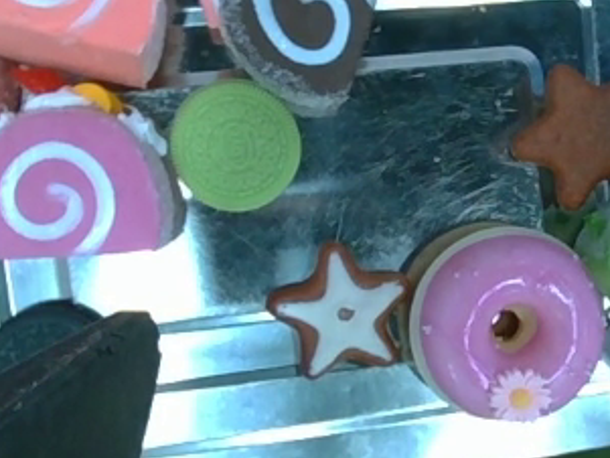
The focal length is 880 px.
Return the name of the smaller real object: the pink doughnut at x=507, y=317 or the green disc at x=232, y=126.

the green disc

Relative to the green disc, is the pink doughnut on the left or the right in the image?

right

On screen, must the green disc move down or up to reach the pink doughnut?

down

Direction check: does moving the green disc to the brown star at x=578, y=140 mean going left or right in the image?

right

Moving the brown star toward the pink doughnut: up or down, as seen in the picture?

down

